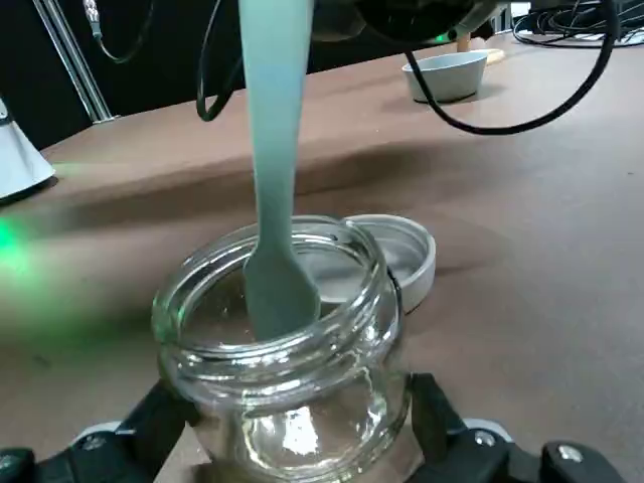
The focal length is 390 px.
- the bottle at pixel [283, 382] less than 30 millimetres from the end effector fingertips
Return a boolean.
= false
